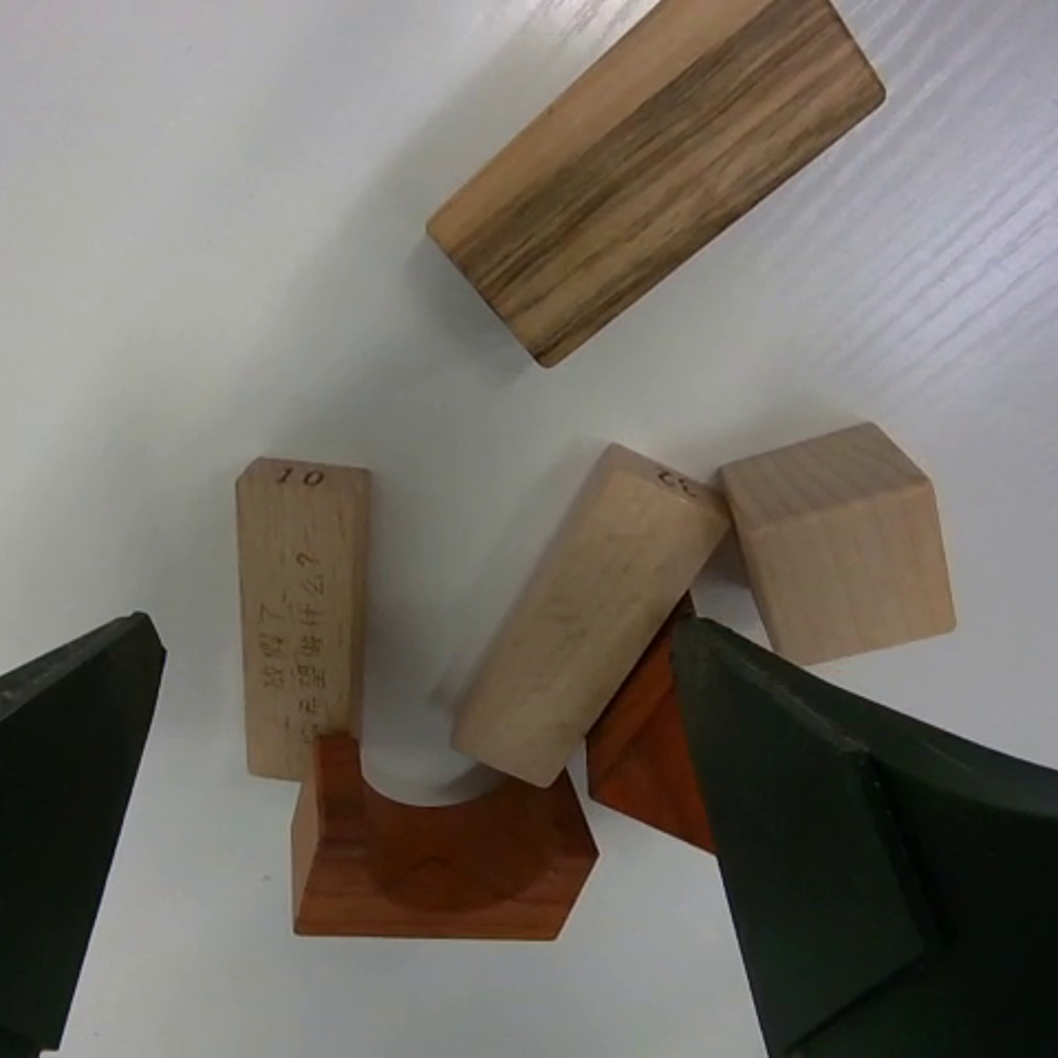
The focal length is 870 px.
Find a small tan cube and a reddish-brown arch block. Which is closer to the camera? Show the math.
Small tan cube: pixel (834, 512), depth ≈ 14.1 cm
Reddish-brown arch block: pixel (497, 865), depth ≈ 18.9 cm
Depths: 14.1 < 18.9
Closer to the camera: small tan cube
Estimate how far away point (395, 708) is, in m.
0.204
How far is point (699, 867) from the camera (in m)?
0.214
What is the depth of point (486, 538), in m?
0.182
